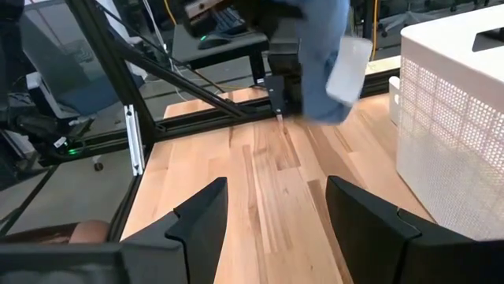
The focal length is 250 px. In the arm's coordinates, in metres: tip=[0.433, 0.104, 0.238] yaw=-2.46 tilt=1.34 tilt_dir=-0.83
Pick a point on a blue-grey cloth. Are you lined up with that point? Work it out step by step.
Blue-grey cloth: at (320, 28)
Where the gripper would land if lowered vertically: below the picture
Offset right in the picture ≈ 0.054 m
Offset up in the picture ≈ 0.173 m
Picture right, in the arm's axes = (cos(yaw), sin(yaw)) = (cos(-2.46), sin(-2.46)) = (-0.777, -0.630)
Picture up, in the arm's axes = (-sin(yaw), cos(yaw)) = (0.630, -0.777)
Move = offset right × picture right + offset up × picture up = 0.054 × (-0.777, -0.630) + 0.173 × (0.630, -0.777) = (0.067, -0.168) m
New position = tip + move = (0.433, 0.104) + (0.067, -0.168) = (0.500, -0.064) m
Length of the move = √(0.067² + (-0.168)²) = 0.181 m
Lined up (within 0.02 m)? 0.181 ≥ 0.02, so no
